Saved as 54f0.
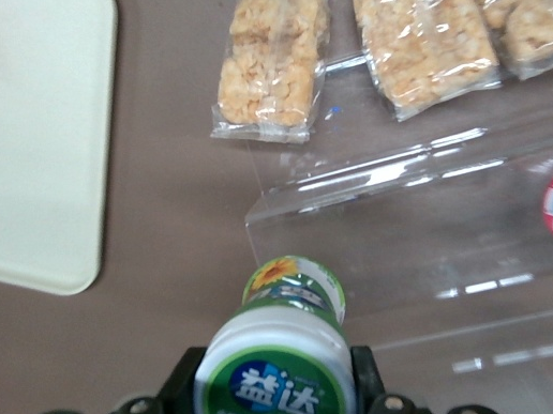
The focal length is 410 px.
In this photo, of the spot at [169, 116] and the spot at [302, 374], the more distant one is the spot at [169, 116].
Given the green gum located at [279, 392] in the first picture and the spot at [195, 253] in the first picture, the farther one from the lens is the spot at [195, 253] in the first picture.
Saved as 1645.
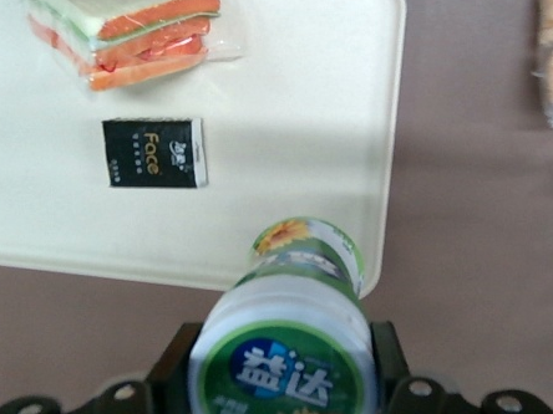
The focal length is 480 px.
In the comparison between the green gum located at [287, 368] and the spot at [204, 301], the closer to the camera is the green gum located at [287, 368].
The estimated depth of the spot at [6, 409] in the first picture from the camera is 42.2 centimetres.
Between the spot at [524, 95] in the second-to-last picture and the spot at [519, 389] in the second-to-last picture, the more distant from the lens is the spot at [519, 389] in the second-to-last picture.
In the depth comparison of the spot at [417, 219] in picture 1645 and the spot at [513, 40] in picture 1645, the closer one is the spot at [513, 40] in picture 1645.
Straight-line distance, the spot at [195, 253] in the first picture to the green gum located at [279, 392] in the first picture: 23.8 centimetres.
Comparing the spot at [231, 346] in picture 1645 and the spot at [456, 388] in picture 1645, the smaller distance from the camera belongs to the spot at [231, 346] in picture 1645.
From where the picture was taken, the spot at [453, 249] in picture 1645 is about 38.3 centimetres away.
